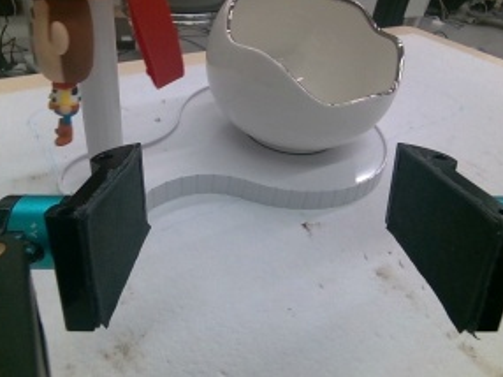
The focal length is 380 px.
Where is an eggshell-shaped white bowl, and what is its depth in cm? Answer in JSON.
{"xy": [305, 62], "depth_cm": 32.8}
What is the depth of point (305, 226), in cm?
23.9
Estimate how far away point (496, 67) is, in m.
0.55
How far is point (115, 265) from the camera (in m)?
0.08
